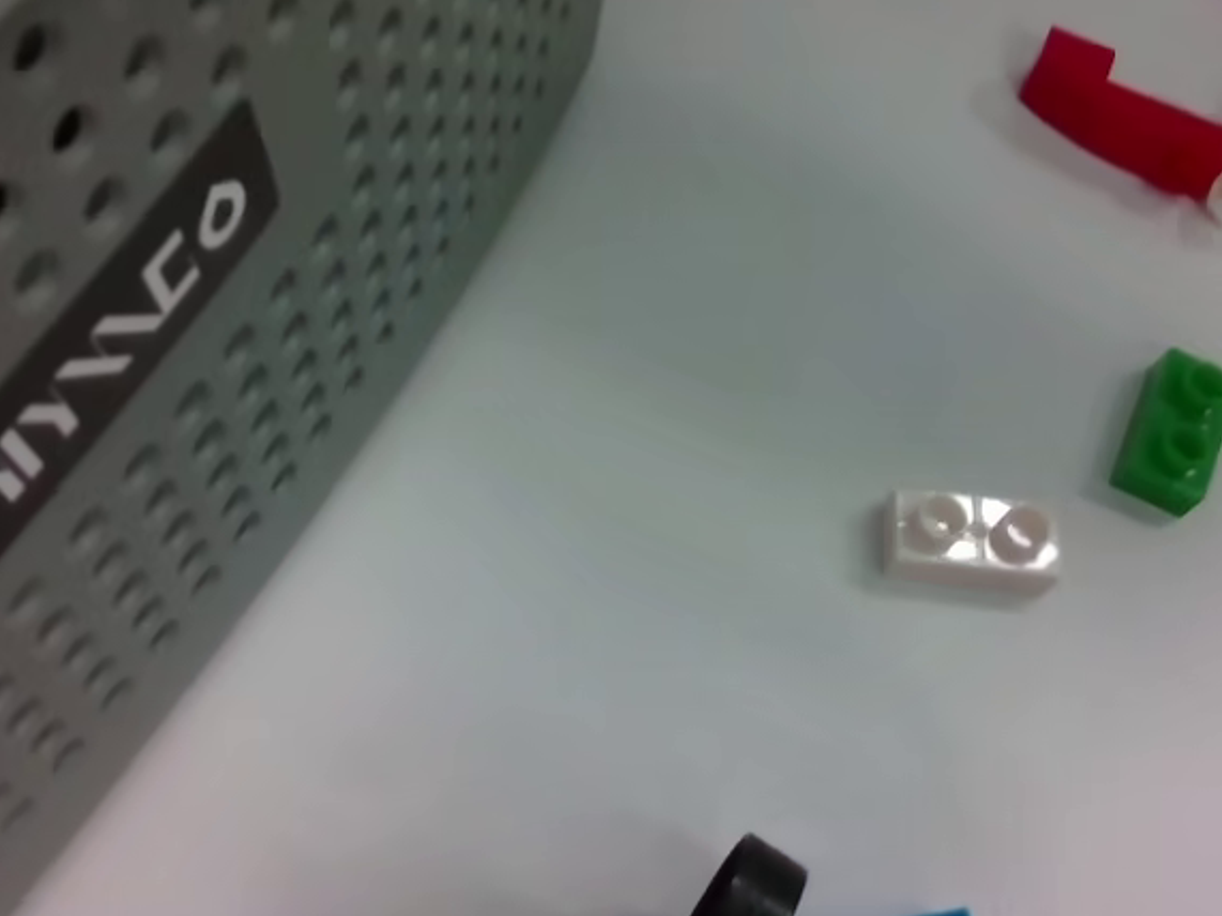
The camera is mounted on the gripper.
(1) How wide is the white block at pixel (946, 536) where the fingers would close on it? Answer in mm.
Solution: ~17 millimetres
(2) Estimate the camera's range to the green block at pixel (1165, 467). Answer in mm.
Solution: ~259 millimetres
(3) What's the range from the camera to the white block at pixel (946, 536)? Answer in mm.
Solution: ~247 millimetres
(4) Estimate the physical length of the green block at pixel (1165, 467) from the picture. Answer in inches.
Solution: ~1.3 inches
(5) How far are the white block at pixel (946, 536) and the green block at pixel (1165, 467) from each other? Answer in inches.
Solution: ~1.9 inches
